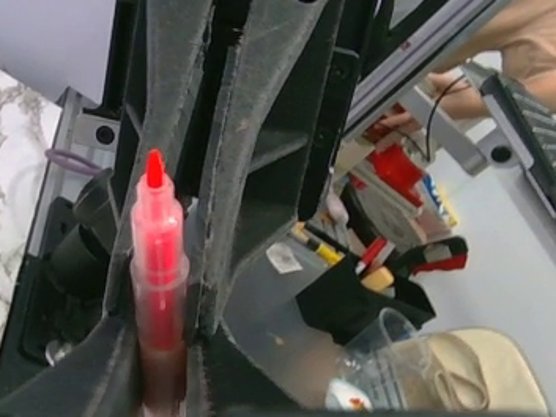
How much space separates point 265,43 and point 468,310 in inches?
110.41

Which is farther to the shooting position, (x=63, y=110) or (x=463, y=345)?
(x=463, y=345)

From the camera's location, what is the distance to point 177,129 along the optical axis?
0.400ft

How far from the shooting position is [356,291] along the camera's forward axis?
2.647ft

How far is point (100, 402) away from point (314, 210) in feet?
0.37

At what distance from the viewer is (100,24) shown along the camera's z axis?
719mm

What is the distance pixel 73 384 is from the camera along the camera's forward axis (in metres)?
0.09

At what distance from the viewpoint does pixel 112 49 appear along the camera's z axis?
181 mm

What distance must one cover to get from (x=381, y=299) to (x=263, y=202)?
66.5 cm

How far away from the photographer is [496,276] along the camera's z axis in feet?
9.19

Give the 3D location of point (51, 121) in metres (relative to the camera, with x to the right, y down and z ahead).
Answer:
(-0.266, -0.102, 0.701)

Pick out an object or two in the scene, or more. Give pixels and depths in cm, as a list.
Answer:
- red tube (155, 254): 9.7 cm

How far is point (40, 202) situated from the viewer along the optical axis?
59.8cm

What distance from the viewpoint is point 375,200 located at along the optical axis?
180.0cm

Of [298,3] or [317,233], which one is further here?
[317,233]

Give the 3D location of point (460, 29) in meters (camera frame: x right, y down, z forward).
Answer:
(0.206, -0.204, 0.742)

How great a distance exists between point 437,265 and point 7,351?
74.9 centimetres

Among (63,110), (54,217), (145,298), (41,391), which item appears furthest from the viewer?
(63,110)
